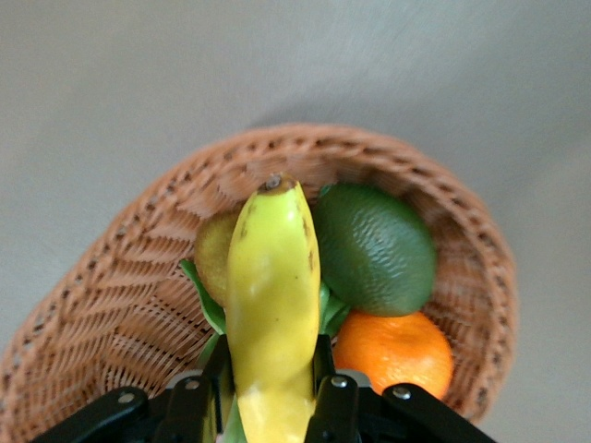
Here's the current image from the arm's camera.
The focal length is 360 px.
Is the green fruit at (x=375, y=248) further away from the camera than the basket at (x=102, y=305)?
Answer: No
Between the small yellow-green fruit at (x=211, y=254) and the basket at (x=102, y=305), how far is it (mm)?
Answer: 81 millimetres
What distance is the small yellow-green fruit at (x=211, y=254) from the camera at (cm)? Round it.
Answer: 20 centimetres
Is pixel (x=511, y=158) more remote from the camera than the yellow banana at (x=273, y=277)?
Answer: Yes
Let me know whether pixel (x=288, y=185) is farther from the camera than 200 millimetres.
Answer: No
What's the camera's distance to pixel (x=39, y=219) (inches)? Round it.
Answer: 10 inches
